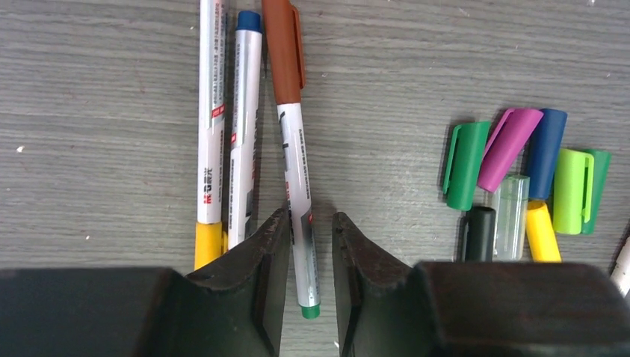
The camera sees the bench seen at (110,104) at a depth of 135 mm.
The depth of the surface at (36,153) is 135 mm.
Of the surface at (610,126) and the white pen seen at (297,171), the more remote from the camera is the surface at (610,126).
Looking through the camera, the surface at (131,173) is about 141 mm away.
The surface at (16,56) lies at roughly 128 mm from the camera.
